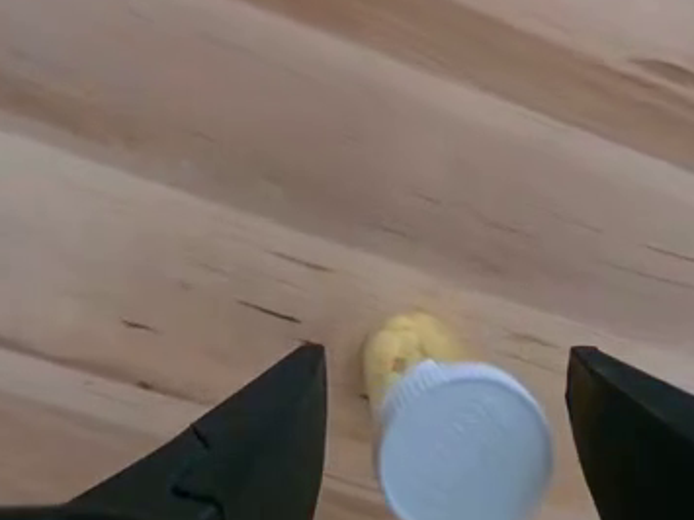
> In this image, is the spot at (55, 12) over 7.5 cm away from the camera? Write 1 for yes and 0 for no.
1
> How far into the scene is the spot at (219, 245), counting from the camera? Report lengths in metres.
0.148
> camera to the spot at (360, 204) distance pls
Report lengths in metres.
0.148
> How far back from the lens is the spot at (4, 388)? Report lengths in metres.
0.149
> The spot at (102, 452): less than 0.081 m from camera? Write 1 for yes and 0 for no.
0
